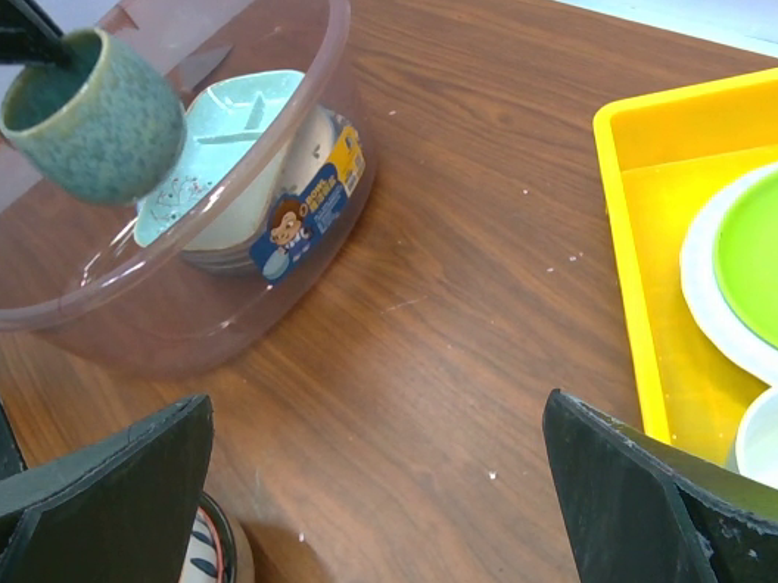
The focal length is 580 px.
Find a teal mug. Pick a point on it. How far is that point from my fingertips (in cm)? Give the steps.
Where the fingertips would meet: at (376, 405), depth ≈ 14.9 cm
Teal mug: at (99, 124), depth ≈ 35.3 cm
Ahead = object depth - fingertip depth = 35.3 - 14.9 = 20.4 cm
Right of the fingertips ≈ -17.2 cm
Down from the fingertips ≈ -14.8 cm
Distance = √(ahead² + right² + down²) = √(20.4² + (-17.2)² + (-14.8)²) = 30.5 cm
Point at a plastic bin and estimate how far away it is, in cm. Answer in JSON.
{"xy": [5, 252], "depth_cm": 54.1}
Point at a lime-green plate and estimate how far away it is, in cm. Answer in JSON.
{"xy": [777, 246], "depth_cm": 35.6}
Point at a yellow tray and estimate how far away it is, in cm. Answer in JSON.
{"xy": [672, 146], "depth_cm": 43.8}
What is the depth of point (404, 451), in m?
0.413
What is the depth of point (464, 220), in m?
0.499
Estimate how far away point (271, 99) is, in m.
0.576
